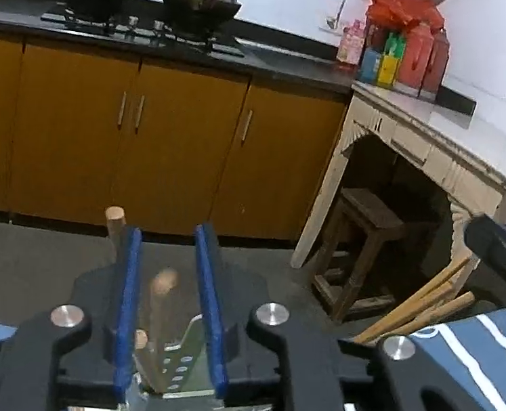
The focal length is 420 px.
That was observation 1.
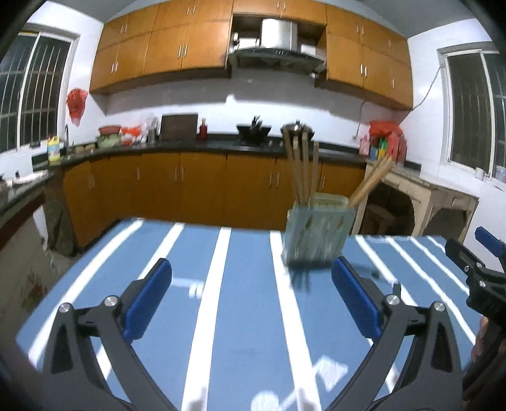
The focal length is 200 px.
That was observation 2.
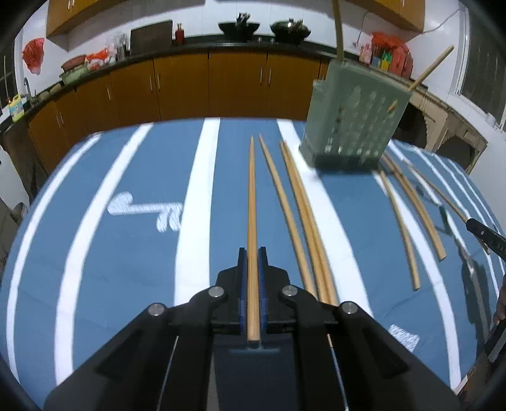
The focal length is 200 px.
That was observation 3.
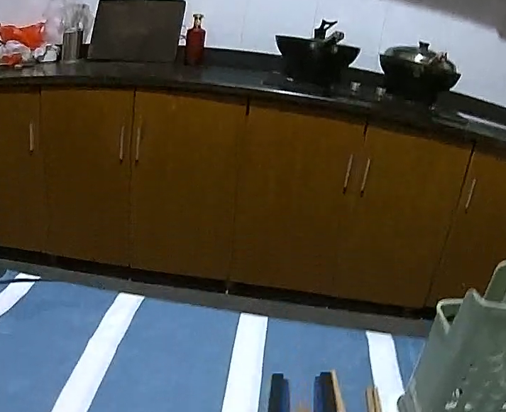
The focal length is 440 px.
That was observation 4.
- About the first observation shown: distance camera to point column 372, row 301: 1.6 meters
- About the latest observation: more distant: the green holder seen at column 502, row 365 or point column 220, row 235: point column 220, row 235
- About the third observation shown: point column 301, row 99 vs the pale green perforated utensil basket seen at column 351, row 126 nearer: the pale green perforated utensil basket seen at column 351, row 126
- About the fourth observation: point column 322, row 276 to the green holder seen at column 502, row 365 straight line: 1.3 meters
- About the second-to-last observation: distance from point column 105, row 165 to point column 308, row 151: 0.3 meters
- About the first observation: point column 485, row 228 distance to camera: 0.2 meters
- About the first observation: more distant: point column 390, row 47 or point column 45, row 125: point column 390, row 47
